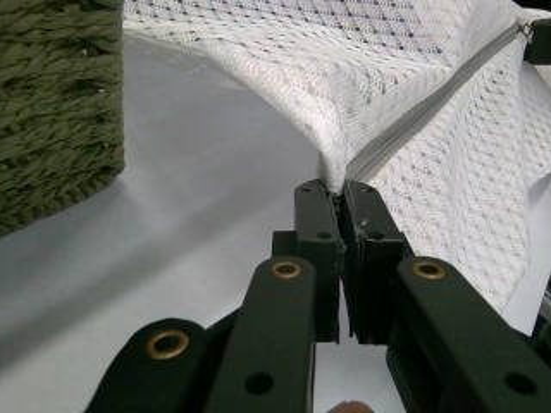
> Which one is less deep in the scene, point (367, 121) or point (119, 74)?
point (119, 74)
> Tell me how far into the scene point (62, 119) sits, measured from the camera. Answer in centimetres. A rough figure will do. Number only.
10
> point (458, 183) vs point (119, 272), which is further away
point (458, 183)
